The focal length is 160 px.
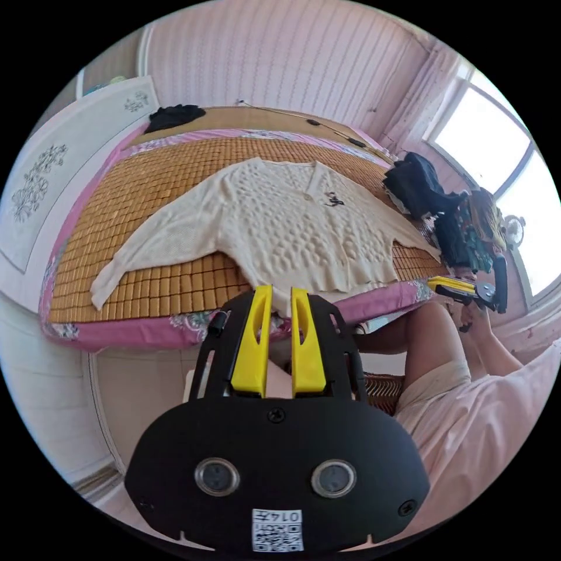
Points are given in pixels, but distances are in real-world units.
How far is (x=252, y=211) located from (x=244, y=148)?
0.553m

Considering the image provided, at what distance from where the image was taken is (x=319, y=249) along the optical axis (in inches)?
18.91

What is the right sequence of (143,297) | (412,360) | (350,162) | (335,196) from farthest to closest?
(350,162), (335,196), (412,360), (143,297)

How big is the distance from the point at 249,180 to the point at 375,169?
1073mm

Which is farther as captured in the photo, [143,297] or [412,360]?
[412,360]

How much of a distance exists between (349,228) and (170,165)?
886 millimetres

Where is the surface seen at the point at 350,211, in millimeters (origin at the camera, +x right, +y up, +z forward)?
(286, 313, 611)

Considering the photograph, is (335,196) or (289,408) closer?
(289,408)

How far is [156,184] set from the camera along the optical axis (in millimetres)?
501

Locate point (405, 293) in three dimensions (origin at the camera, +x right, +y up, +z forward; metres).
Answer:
(0.480, -0.025, 0.538)

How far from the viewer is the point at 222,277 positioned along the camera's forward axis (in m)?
0.401

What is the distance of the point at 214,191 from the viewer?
51.2 cm

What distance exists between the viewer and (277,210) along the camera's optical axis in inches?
20.57

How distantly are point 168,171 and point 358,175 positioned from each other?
1.051 metres

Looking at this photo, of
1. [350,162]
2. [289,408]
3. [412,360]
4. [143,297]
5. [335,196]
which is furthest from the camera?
[350,162]

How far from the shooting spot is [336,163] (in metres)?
0.820

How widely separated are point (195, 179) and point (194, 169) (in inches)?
4.01

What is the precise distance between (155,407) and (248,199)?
123.4cm

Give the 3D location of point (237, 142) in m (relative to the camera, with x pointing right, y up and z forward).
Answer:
(-0.261, 0.839, 0.724)

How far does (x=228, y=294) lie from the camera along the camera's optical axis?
1.274ft

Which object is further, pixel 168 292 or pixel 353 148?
pixel 353 148

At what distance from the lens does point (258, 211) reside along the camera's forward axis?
1.652 feet

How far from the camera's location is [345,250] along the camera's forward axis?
1.631ft
